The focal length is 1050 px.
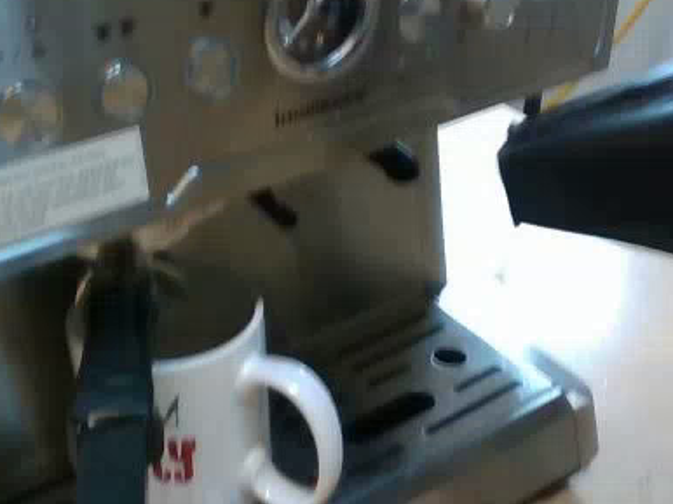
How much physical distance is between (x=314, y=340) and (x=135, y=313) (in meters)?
0.222

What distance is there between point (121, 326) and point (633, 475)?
0.333 metres

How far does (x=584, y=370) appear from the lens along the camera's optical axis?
2.125 ft

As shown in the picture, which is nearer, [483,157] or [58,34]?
[58,34]

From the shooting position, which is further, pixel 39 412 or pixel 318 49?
pixel 39 412

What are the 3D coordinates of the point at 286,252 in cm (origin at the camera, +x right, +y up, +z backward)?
(-2.5, 0.0, -53.8)

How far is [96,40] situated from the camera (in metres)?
0.315

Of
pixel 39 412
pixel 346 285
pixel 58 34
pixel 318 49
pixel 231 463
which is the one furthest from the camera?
pixel 346 285

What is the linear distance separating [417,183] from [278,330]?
0.360 ft

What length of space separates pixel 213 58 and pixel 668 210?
0.165 metres

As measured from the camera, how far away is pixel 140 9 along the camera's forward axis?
12.58 inches

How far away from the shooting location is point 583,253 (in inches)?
29.98

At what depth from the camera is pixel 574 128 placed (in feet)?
0.798

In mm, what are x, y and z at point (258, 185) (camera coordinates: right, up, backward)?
(-27, 23, -374)

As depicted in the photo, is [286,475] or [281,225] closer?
[281,225]

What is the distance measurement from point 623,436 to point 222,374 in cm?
27.9

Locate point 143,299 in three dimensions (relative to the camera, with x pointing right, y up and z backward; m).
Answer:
(-0.067, -0.017, -0.372)

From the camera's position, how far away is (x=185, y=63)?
33.6cm

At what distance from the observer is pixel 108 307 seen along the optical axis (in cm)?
36.3

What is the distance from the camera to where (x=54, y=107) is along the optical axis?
31.6cm

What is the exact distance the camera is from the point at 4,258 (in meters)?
0.327

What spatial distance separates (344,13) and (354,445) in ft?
0.736

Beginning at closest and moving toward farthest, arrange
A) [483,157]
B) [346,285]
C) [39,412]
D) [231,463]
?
[231,463], [39,412], [346,285], [483,157]
